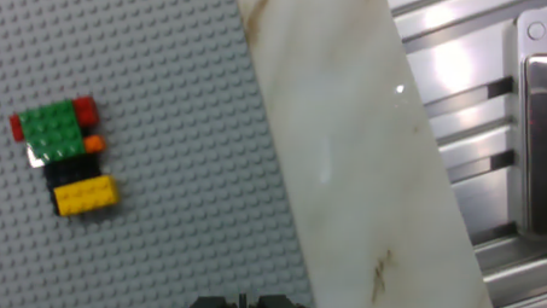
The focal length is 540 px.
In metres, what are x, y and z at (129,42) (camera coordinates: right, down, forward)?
(-0.085, -0.066, 0.319)

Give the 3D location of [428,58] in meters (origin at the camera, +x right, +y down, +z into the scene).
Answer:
(0.089, -0.055, 0.319)

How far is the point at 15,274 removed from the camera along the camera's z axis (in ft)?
1.06

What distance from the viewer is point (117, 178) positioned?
321mm

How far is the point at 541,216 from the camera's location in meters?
0.31

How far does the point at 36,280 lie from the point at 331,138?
0.20m

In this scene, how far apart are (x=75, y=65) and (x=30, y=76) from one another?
0.092 ft

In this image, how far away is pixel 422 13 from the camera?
31.9 cm

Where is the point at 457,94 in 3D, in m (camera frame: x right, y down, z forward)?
(0.106, -0.034, 0.320)

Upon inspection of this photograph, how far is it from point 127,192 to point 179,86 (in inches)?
2.76

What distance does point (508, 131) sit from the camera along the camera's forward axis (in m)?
0.32

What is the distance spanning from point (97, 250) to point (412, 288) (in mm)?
186

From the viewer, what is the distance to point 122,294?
0.32m

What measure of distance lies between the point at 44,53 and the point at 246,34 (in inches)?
4.78

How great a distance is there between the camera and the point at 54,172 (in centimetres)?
32.0

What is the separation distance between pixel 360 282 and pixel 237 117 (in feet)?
0.39

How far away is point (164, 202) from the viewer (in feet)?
1.05

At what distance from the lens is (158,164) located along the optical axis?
0.32m
